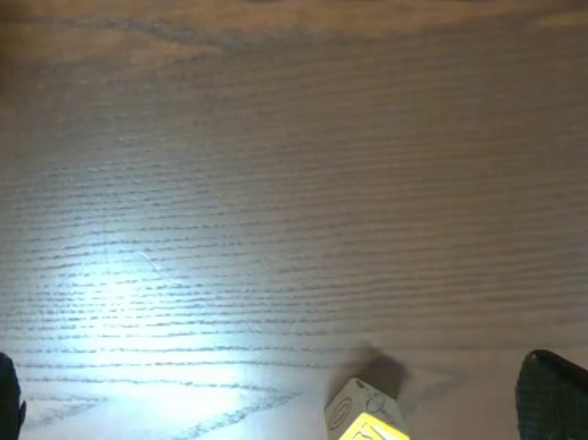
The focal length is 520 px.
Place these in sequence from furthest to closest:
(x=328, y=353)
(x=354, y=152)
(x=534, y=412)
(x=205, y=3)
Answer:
(x=328, y=353)
(x=354, y=152)
(x=205, y=3)
(x=534, y=412)

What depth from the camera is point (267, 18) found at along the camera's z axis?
0.228 meters

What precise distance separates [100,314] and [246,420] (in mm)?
99

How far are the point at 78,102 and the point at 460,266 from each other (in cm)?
20.4

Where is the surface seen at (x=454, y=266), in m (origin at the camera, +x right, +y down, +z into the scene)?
(0.081, 0.023, 0.268)

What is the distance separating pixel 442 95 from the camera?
243 mm

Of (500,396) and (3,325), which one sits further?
(500,396)

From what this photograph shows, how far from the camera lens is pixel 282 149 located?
0.805ft

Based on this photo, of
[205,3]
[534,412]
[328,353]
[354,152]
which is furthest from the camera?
[328,353]

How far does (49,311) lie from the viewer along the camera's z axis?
26.2 centimetres

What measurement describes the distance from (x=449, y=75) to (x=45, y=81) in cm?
18.7

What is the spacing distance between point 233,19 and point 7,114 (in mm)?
116

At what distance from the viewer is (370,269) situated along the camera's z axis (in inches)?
10.45

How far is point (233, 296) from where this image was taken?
26.5 cm

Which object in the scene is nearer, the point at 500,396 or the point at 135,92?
the point at 135,92

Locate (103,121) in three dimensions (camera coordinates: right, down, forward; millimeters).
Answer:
(-90, -47, 236)

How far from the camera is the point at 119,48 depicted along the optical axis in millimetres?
227

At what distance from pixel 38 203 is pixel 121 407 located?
121 millimetres

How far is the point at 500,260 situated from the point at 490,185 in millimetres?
40

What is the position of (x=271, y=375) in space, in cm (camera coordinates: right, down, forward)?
(-1.2, 8.4, 28.0)

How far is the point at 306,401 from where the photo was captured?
0.937 ft

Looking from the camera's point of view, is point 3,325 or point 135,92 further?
point 3,325

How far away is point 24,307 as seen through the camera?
0.855ft
